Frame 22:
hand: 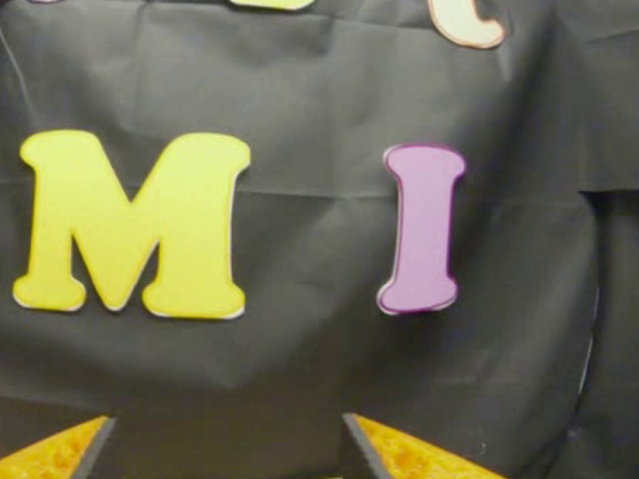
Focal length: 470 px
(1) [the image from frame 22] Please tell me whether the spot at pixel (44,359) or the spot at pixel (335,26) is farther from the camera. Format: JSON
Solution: {"answer": "spot at pixel (335,26)"}
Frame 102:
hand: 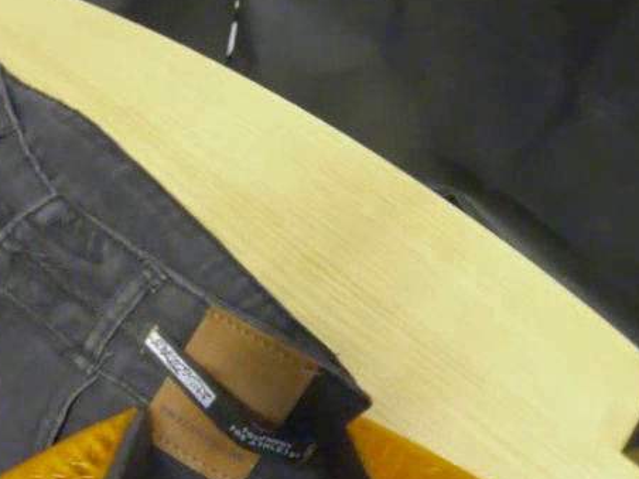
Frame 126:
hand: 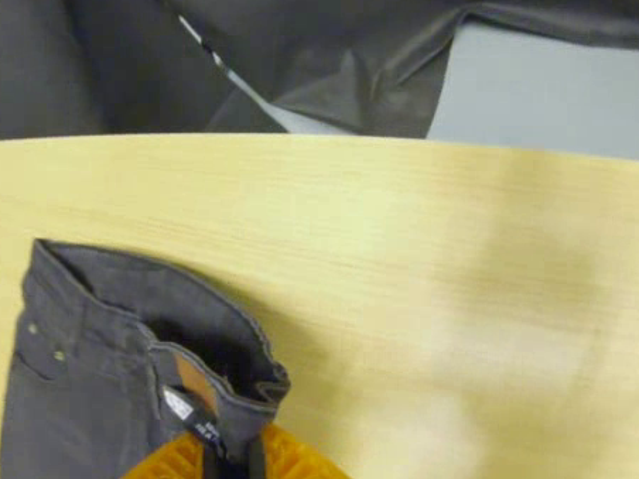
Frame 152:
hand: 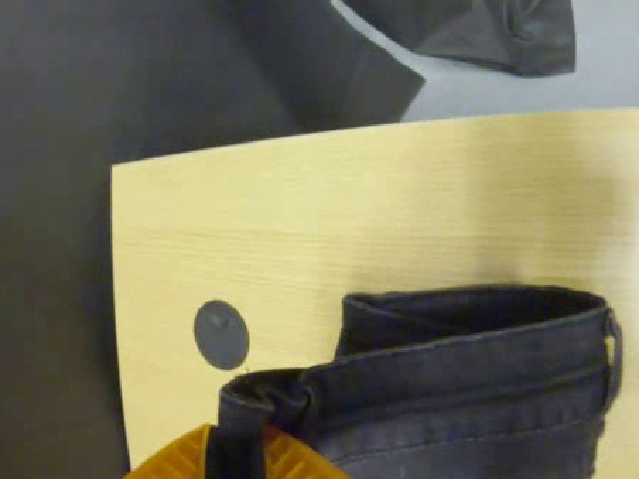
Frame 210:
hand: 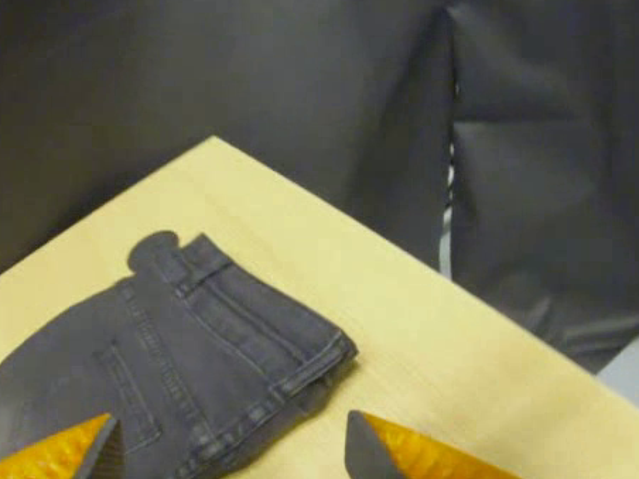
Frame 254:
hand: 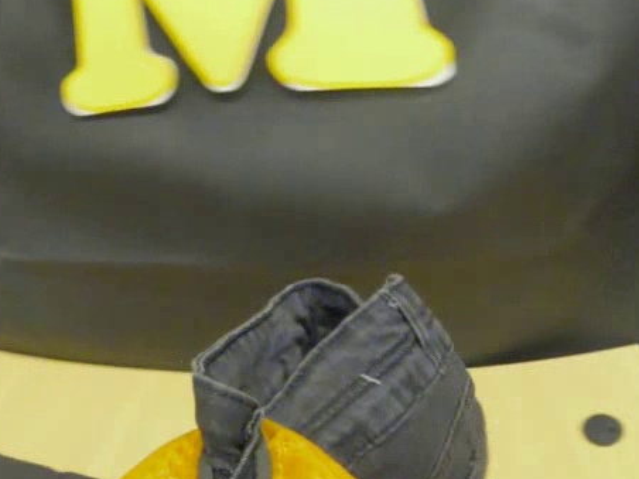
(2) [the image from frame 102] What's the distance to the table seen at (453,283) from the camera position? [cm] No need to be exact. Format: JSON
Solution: {"answer_cm": 18}
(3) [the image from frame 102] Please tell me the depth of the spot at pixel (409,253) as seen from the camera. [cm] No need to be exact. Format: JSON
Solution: {"answer_cm": 18}
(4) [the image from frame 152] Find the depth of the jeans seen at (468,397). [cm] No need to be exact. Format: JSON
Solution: {"answer_cm": 17}
